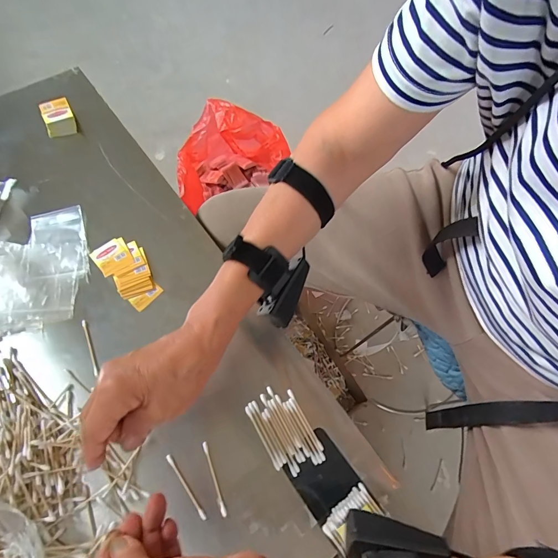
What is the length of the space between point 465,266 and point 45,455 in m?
0.478

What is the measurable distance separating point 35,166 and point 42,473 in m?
0.413

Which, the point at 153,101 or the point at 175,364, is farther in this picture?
the point at 153,101

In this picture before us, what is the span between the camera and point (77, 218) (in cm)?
47.6

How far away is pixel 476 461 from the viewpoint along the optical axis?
1.318 ft

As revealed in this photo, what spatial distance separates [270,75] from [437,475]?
1.437m

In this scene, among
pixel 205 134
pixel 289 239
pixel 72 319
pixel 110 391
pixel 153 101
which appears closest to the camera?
pixel 110 391

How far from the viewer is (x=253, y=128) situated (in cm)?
88.1

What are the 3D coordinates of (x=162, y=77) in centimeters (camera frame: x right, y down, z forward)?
(-38.7, -67.0, 118.1)

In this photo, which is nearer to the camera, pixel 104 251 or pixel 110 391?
pixel 110 391

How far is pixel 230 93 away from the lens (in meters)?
1.291

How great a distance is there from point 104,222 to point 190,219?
112mm

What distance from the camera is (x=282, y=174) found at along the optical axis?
12.51 inches

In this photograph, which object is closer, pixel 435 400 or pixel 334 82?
pixel 435 400

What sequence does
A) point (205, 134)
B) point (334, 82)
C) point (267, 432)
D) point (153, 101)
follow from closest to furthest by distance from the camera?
point (267, 432) < point (205, 134) < point (153, 101) < point (334, 82)

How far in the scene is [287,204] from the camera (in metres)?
0.313

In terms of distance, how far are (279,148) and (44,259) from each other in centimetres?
53.3

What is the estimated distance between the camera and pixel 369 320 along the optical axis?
92.5cm

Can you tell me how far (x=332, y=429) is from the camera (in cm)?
39.8

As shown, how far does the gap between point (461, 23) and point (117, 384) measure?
328mm

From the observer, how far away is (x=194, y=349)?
11.13 inches

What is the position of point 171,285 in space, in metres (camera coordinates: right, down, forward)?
(-0.137, 0.008, 0.456)

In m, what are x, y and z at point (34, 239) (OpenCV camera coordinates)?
(-0.319, -0.051, 0.464)
